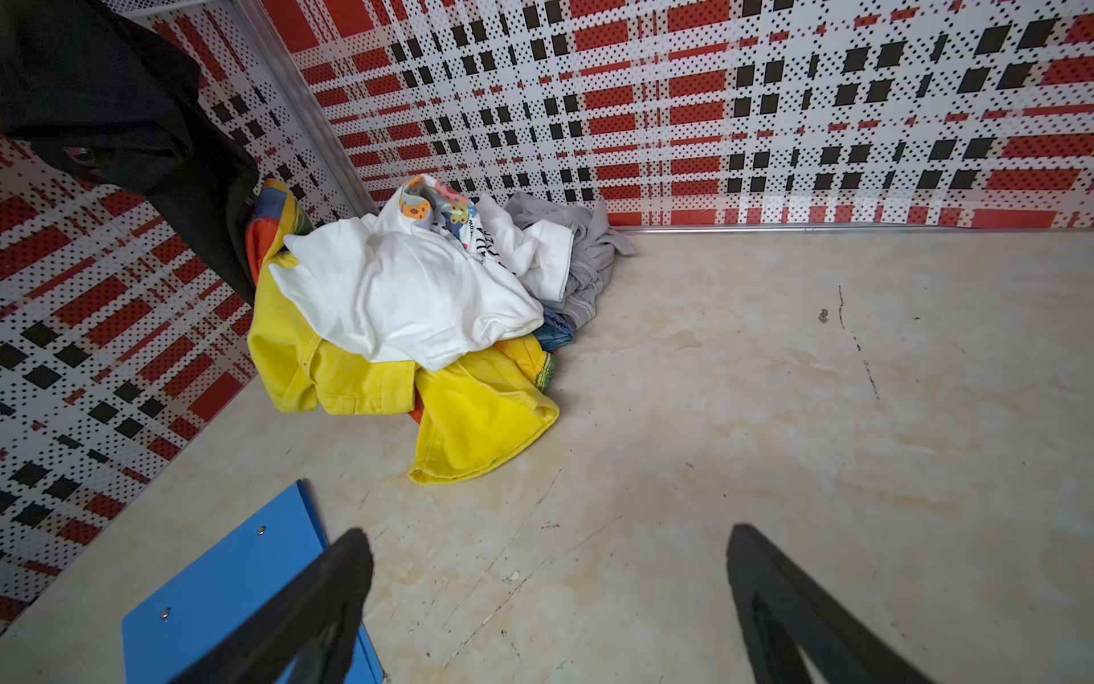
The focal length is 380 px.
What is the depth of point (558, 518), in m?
0.33
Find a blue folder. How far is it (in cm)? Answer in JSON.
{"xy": [203, 604], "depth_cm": 33.8}
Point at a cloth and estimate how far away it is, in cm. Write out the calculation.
Location: (389, 290)
Edge pixels: (355, 352), (447, 239)
Span in pixels = √((447 - 355)² + (352 - 239)²) = 146 px
True span ≈ 12.5 cm
Distance from the camera = focal length · true span / span in pixels = 380 · 12.5 / 146 = 32.5 cm
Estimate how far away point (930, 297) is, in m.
0.39
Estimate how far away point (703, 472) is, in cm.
32.7
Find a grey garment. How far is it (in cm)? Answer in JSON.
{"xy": [598, 240], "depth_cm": 49.5}
